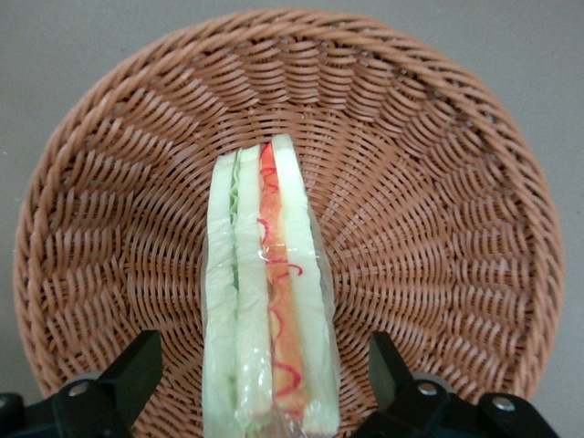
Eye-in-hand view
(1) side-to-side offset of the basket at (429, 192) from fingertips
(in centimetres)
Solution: 9.8 centimetres to the right.
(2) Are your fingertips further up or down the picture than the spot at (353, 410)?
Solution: In the picture, the fingertips appear further up.
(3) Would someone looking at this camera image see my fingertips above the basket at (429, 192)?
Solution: No.
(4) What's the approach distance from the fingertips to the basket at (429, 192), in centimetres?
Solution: Estimated 7.1 centimetres.
